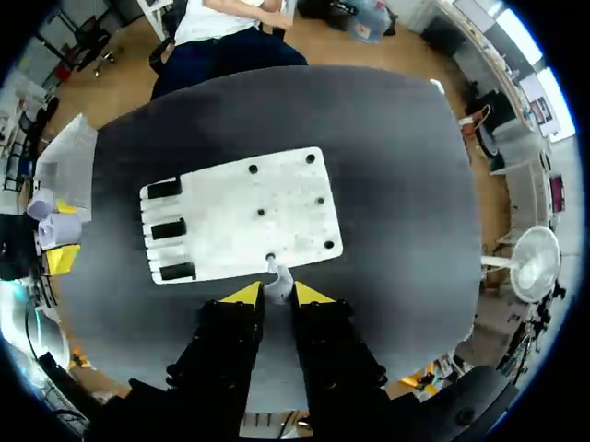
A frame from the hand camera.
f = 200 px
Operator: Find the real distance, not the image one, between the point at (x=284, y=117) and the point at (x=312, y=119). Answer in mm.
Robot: The distance is about 45 millimeters.
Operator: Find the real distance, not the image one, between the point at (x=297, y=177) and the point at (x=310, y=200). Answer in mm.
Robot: The distance is about 37 millimeters.
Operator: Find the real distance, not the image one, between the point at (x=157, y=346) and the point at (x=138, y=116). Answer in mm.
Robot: The distance is about 457 millimeters.
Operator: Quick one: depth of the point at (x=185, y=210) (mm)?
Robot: Roughly 260 millimeters.
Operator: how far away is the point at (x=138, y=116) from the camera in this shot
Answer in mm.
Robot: I'd say 276 millimeters.
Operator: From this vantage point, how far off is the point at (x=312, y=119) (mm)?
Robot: 279 millimeters, roughly.
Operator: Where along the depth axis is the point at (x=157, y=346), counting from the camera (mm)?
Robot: Roughly 249 millimeters from the viewpoint.
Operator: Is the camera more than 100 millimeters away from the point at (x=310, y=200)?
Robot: Yes
